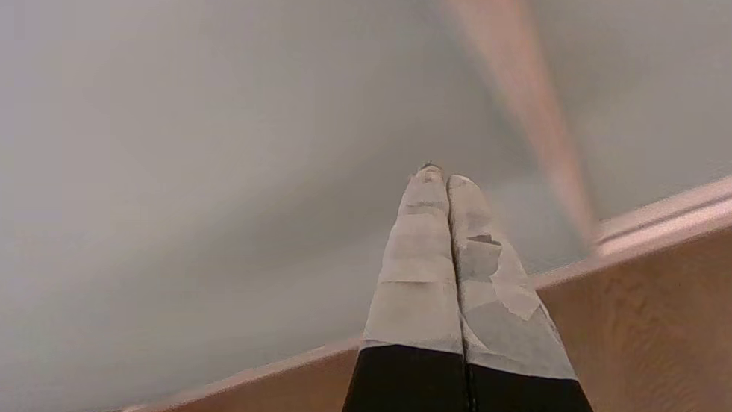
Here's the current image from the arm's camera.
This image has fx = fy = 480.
Which object lies further away from the lens, the spot at (341, 370) or the spot at (671, 408)?
spot at (341, 370)

What's the spatial distance between the spot at (585, 312) and the spot at (629, 274)? Use centimeters. Number only.
9

What's the depth of the spot at (644, 358) in this frame? Use centimeters. Number only.
70

So how far away from us is the spot at (585, 312) in this picture? Use centimeters. Number only.
75

Next, the distance between the spot at (645, 342) and the spot at (671, 408). Use centimeters. Number only.
10

Estimate how far from the lens the spot at (629, 274) is. Use centimeters. Number only.
74

